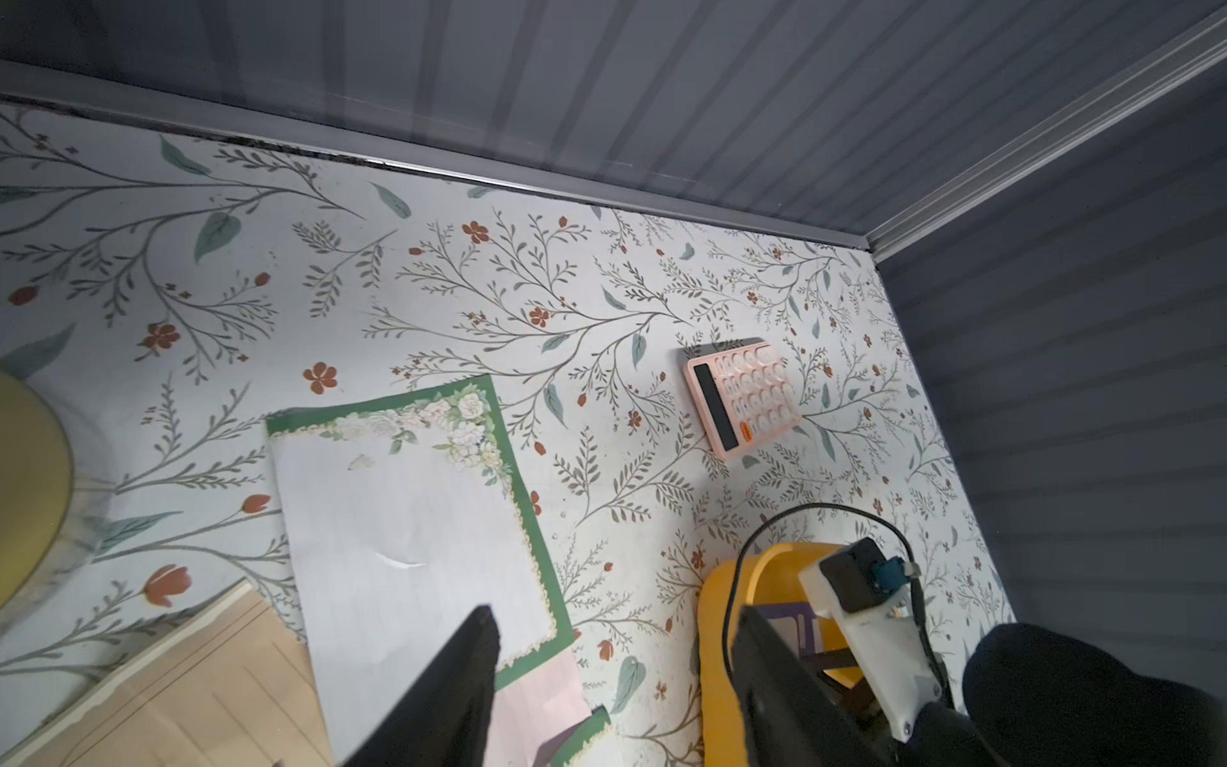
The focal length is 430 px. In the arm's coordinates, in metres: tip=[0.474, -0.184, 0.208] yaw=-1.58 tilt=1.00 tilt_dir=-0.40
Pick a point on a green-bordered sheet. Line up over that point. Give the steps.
Green-bordered sheet: pixel (411, 517)
Going straight down, the gripper lands at: (446, 607)
Gap right in the picture ≈ -0.025 m
Gap up in the picture ≈ 0.044 m
Picture right, in the arm's axes = (cos(yaw), sin(yaw)) = (cos(-1.58), sin(-1.58)) = (-0.009, -1.000)
Picture up, in the arm's axes = (-sin(yaw), cos(yaw)) = (1.000, -0.009)
Move = gap right * picture right + gap up * picture up = -0.025 * (-0.009, -1.000) + 0.044 * (1.000, -0.009) = (0.044, 0.025) m
Goal = tip + move = (0.474, -0.184) + (0.044, 0.025) = (0.518, -0.159) m
Length of the move = sqrt(0.044^2 + 0.025^2) = 0.051 m
Lined up before the move (within 0.02 m)? 0.051 >= 0.02, so no
